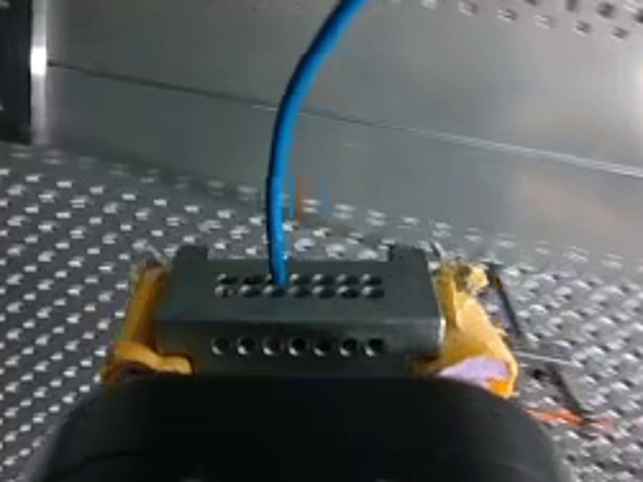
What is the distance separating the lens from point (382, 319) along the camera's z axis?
0.114 metres

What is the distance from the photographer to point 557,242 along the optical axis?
48.1 centimetres

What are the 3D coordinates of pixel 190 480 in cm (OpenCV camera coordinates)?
(-1.3, 2.3, 7.4)

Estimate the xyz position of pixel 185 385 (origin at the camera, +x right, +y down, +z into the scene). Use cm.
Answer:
(-1.5, 1.6, 8.6)

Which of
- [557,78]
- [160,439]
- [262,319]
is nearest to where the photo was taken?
[160,439]

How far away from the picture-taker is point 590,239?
0.478 m

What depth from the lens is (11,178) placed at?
50.0 cm

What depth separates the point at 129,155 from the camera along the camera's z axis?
488mm

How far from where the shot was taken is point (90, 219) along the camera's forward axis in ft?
1.651

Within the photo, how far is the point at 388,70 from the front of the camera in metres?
0.458

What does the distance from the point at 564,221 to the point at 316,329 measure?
15.49 inches

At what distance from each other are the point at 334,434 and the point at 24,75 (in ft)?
1.492

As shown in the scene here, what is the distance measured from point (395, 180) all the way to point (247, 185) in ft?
0.306

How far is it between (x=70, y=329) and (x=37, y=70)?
0.573 feet

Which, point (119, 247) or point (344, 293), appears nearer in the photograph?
point (344, 293)

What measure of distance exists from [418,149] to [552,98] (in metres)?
0.081

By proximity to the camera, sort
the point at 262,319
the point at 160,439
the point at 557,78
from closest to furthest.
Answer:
the point at 160,439
the point at 262,319
the point at 557,78

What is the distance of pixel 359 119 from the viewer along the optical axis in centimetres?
46.9

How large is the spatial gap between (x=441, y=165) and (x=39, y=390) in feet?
1.064

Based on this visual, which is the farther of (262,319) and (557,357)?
(557,357)

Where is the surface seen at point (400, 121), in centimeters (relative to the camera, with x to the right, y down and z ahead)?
(4.8, -7.2, 46.7)

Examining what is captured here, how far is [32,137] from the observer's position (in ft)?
1.607

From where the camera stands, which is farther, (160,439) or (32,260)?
(32,260)
